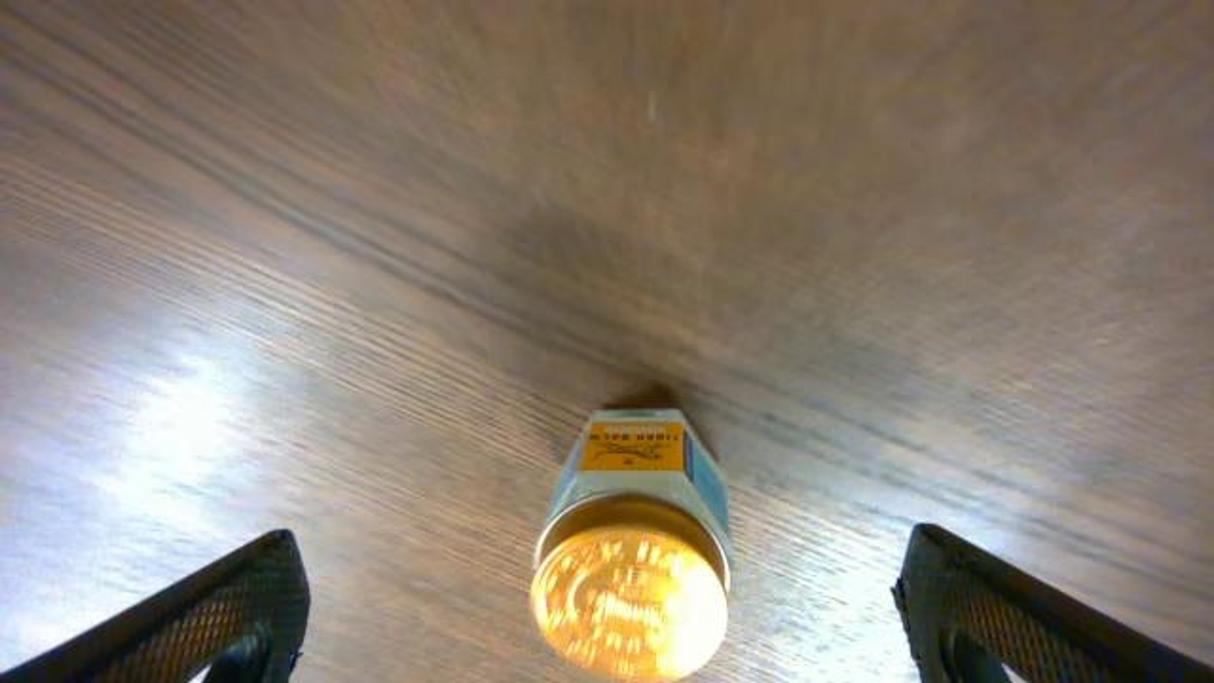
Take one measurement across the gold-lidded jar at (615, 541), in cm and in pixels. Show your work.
True size ≈ 3.9 cm
Edge pixels: (541, 535), (730, 551)
Size in the image = sqrt((730 - 541)^2 + (551 - 535)^2) = 190 px
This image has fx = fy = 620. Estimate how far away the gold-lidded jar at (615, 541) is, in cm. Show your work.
Distance = focal length * true size / size in the image = 620 * 3.9 / 190 = 12.7 cm
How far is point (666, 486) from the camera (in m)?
0.13
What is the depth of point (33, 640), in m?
0.22
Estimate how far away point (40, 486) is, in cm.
19.6
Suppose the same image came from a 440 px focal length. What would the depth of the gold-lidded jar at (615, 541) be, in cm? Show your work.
Distance = focal length * true size / size in the image = 440 * 3.9 / 190 = 9.0 cm
